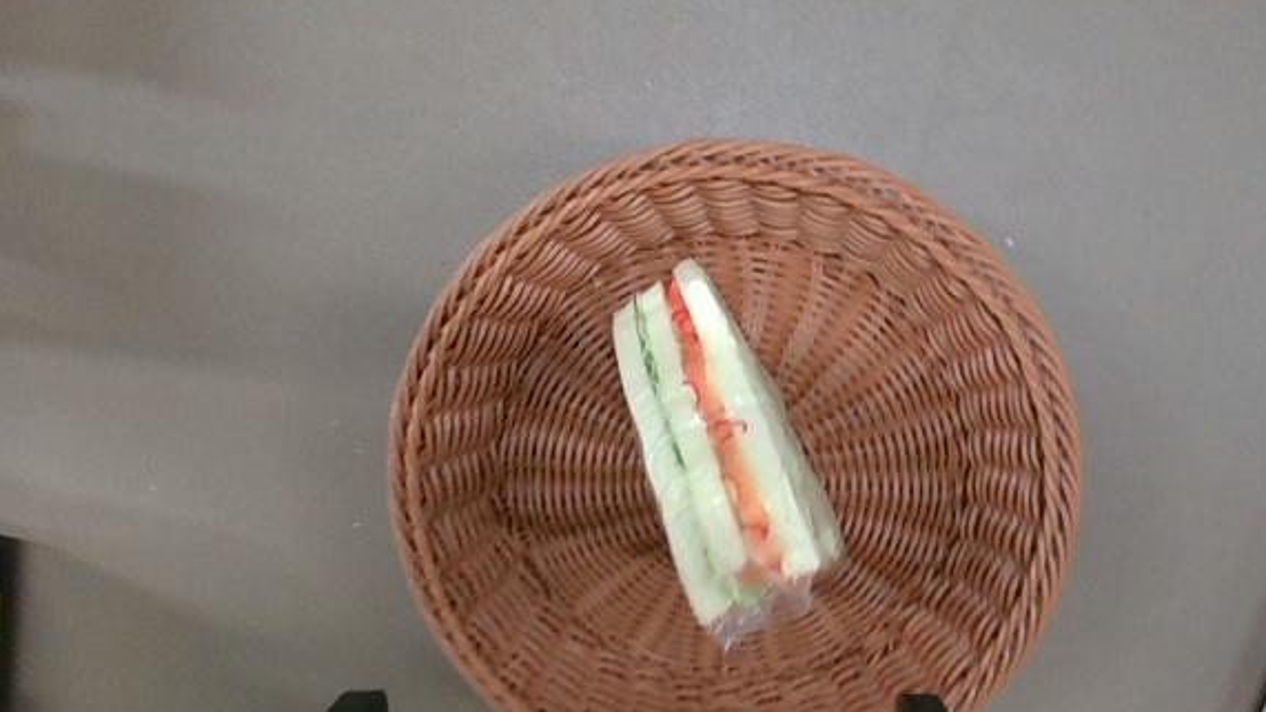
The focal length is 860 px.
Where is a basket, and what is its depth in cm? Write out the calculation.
Pixel: (912, 358)
Edge pixels: (391, 469), (1078, 469)
Apparent span = 1078 - 391 = 687 px
Actual span ≈ 28.8 cm
Distance = focal length · actual span / apparent span = 860 · 28.8 / 687 = 36.1 cm
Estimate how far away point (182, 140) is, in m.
0.389
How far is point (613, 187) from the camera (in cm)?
33.1
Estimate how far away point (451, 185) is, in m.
0.390
